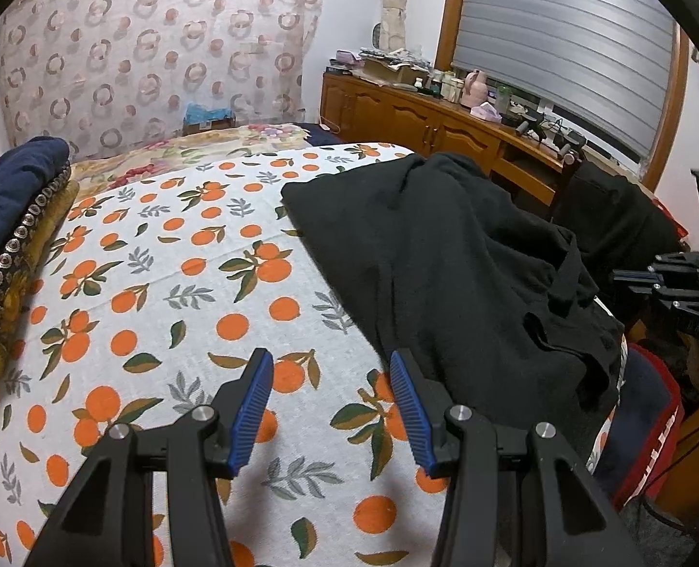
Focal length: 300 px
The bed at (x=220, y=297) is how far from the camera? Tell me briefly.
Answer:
The z-distance from the camera to the bed at (x=220, y=297) is 19.3 cm.
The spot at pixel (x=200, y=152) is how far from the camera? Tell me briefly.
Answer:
The z-distance from the camera to the spot at pixel (x=200, y=152) is 100.7 cm.
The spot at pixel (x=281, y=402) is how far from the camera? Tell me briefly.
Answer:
The z-distance from the camera to the spot at pixel (x=281, y=402) is 15.0 cm.
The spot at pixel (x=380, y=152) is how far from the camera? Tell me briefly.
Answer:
The z-distance from the camera to the spot at pixel (x=380, y=152) is 42.9 cm.
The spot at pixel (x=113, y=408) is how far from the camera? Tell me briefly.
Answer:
The z-distance from the camera to the spot at pixel (x=113, y=408) is 12.0 cm.
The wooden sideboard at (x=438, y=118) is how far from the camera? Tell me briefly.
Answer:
The z-distance from the camera to the wooden sideboard at (x=438, y=118) is 126.1 cm.
